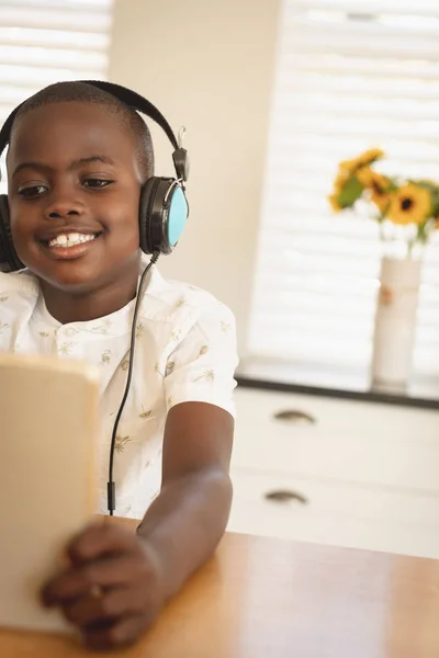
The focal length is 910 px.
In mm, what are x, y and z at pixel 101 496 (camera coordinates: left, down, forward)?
(140, 198, 1075)

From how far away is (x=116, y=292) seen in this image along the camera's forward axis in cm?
118

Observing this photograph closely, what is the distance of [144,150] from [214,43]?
142cm

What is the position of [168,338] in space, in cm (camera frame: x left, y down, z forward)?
(6, 1, 111)

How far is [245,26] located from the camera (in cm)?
249

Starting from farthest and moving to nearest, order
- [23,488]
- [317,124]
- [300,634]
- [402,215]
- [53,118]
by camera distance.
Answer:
[317,124], [402,215], [53,118], [300,634], [23,488]

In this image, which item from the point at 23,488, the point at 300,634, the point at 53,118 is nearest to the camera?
the point at 23,488

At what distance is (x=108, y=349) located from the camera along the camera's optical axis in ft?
3.79

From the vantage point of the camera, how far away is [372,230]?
2.61 metres

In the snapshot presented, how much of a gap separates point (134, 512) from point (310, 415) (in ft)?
3.85

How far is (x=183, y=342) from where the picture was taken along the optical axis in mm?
1120

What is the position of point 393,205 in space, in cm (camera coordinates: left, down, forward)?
(-42, -30, 221)

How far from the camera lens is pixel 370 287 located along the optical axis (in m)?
2.62

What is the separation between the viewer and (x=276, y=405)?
2.26 metres

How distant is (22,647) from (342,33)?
2.31 meters

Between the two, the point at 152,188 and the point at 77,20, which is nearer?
the point at 152,188

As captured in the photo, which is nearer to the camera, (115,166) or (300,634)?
(300,634)

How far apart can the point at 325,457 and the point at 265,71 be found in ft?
3.49

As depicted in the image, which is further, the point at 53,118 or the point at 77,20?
the point at 77,20

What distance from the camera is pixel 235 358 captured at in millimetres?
1137

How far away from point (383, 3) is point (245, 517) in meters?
1.46

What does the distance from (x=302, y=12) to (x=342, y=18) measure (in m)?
0.12

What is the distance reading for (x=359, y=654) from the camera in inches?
22.8
